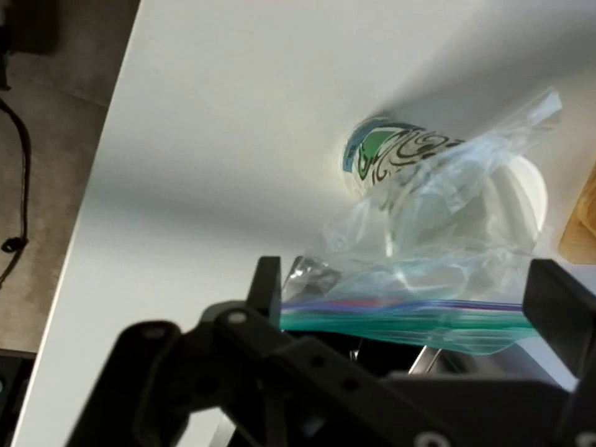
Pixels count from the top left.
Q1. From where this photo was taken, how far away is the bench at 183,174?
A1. roughly 30.0 centimetres

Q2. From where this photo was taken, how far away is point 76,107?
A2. roughly 97.9 centimetres

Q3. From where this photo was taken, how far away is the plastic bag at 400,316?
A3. roughly 20.8 centimetres

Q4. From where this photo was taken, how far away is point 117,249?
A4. roughly 31.2 centimetres

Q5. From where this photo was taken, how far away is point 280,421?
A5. roughly 9.9 centimetres

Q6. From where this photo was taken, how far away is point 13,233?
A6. roughly 105.6 centimetres

